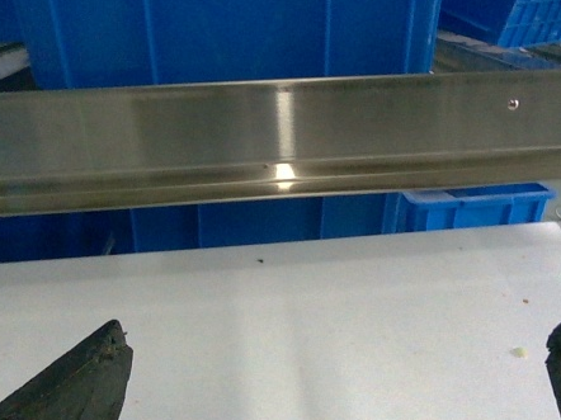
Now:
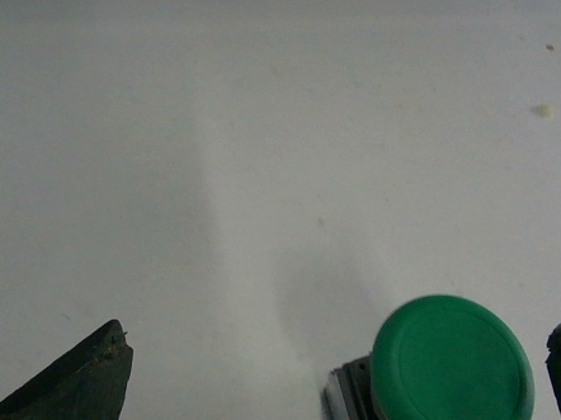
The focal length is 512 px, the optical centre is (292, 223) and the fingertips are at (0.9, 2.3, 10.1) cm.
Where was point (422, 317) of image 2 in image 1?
out of view
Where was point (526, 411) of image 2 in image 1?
out of view
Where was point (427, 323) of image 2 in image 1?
out of view
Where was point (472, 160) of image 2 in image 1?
[466, 392]
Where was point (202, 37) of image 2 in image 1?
[281, 307]
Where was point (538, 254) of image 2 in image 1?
out of view
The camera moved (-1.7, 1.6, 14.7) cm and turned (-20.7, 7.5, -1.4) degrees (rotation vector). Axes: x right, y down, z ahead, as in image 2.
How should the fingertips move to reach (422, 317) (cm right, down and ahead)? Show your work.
In image 1: out of view, so can't triangulate
Depth by eye ≈ 12.0 cm
Right of the camera = (x - centre x) × depth / focal length = (422 - 292) × 12.0 / 512 = 3.0 cm
Down from the camera = (y - centre y) × depth / focal length = (317 - 223) × 12.0 / 512 = 2.2 cm
Offset = (right, down, depth) - fingertips = (3.0, 2.2, 12.0) - (0.9, 2.3, 10.1) = (2.1, -0.1, 1.9) cm
If I closed now, would that point be between the fingertips? no
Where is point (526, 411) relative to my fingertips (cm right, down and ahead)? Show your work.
In image 1: out of view, so can't triangulate
Depth by eye ≈ 11.3 cm
Right of the camera = (x - centre x) × depth / focal length = (526 - 292) × 11.3 / 512 = 5.2 cm
Down from the camera = (y - centre y) × depth / focal length = (411 - 223) × 11.3 / 512 = 4.1 cm
Offset = (right, down, depth) - fingertips = (5.2, 4.1, 11.3) - (0.9, 2.3, 10.1) = (4.3, 1.8, 1.2) cm
If I closed now, would that point be between the fingertips? no
